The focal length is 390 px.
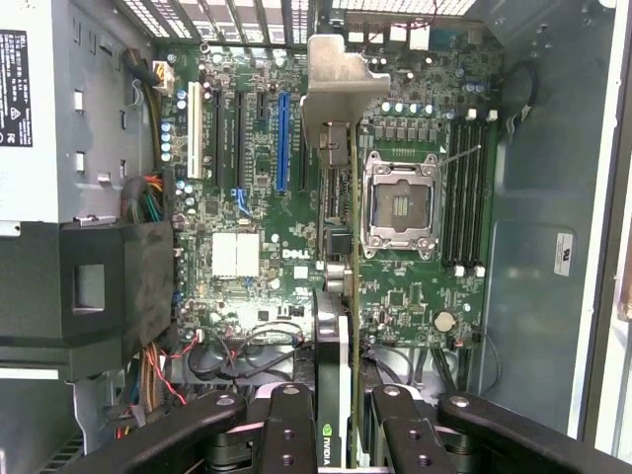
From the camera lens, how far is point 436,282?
15.30 inches

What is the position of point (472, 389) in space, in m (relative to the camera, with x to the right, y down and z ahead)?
(0.164, 0.155, 0.403)

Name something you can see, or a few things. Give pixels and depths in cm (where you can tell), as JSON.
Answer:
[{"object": "gpu", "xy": [341, 297]}, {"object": "case wall", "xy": [553, 148], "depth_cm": 28.9}, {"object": "cpu socket", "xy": [400, 202], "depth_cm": 37.6}, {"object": "bracket", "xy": [341, 83]}, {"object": "motherboard", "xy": [248, 197], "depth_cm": 37.3}]

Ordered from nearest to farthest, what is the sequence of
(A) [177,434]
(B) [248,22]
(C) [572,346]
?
(A) [177,434] < (C) [572,346] < (B) [248,22]

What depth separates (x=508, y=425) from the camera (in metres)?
0.087

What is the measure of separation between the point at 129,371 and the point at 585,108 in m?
0.393

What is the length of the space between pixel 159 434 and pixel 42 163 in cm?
20.8

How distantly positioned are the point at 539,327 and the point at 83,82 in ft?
1.203

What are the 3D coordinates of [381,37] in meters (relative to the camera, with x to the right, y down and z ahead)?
(0.060, -0.184, 0.347)

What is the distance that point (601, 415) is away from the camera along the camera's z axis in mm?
249

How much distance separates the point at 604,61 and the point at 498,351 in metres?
0.248

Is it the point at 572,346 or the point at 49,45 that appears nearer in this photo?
the point at 49,45

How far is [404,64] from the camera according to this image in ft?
1.195

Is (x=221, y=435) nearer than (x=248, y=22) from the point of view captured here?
Yes

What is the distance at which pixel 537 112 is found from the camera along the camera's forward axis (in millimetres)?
313

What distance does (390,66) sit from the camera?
1.192ft

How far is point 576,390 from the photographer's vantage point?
248 millimetres

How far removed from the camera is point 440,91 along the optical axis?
14.49 inches
